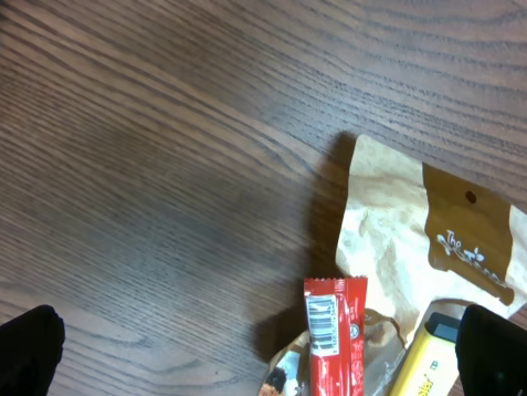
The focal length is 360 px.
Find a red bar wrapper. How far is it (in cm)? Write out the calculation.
Location: (335, 297)
Endpoints: (311, 337), (362, 337)
Size in pixels = 362 − 311 = 51 px
Actual size ≈ 2.8 cm
Depth = focal length × actual size / size in pixels = 360 × 2.8 / 51 = 19.8 cm
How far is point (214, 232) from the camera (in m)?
0.225
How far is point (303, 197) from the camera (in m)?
0.222
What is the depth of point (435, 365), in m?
0.192
